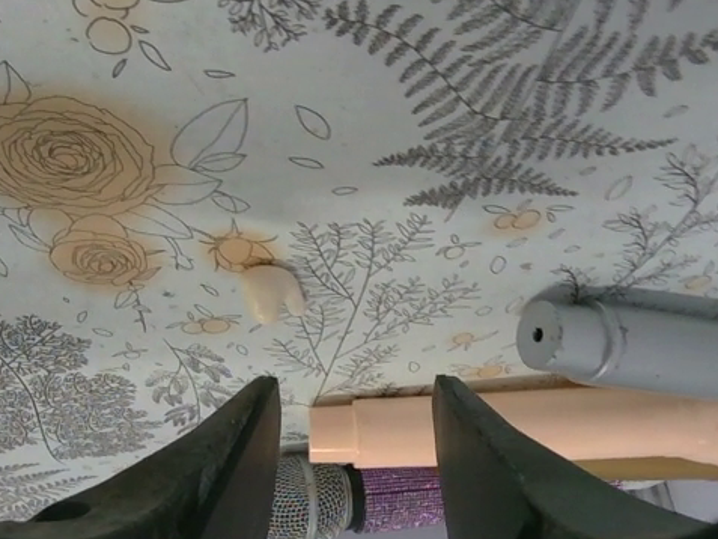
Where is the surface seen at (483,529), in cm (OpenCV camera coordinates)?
(1.7, 3.5, 8.5)

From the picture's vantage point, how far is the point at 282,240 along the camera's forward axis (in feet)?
0.614

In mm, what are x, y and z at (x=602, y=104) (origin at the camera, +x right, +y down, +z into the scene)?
(58, -39, 156)

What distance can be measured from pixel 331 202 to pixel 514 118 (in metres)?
0.051

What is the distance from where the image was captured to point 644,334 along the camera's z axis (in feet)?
0.763

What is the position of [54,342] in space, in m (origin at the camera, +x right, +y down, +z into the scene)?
(-0.104, 0.025, 0.221)

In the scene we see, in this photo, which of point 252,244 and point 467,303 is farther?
point 467,303

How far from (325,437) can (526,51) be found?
198 millimetres

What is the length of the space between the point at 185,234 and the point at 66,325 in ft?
0.214

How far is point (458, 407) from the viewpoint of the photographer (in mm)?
113

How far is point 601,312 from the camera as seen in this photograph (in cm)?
23.0

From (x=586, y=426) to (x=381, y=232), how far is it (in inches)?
6.54

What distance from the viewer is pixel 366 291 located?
0.217 metres

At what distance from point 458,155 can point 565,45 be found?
3.7 centimetres

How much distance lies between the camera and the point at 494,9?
0.426 ft

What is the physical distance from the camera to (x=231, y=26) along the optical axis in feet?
0.412

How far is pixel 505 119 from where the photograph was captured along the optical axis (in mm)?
156

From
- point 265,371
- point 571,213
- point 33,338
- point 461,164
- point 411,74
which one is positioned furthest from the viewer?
point 265,371

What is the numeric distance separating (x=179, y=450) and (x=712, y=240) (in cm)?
19.3

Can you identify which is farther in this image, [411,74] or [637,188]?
[637,188]

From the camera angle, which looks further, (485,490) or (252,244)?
(252,244)

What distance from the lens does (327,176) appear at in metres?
0.166

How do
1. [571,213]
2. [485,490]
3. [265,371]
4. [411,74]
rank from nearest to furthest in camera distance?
1. [485,490]
2. [411,74]
3. [571,213]
4. [265,371]
